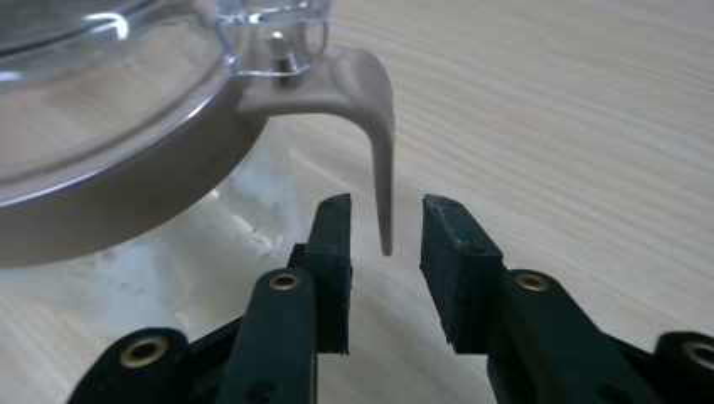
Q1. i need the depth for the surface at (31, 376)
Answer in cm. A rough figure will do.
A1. ~12 cm

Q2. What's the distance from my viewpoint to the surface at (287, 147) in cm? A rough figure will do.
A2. ~18 cm

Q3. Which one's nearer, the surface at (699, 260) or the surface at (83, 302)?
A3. The surface at (83, 302)

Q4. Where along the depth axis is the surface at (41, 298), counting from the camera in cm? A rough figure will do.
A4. ~14 cm

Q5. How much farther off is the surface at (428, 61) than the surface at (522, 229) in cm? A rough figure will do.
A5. ~7 cm

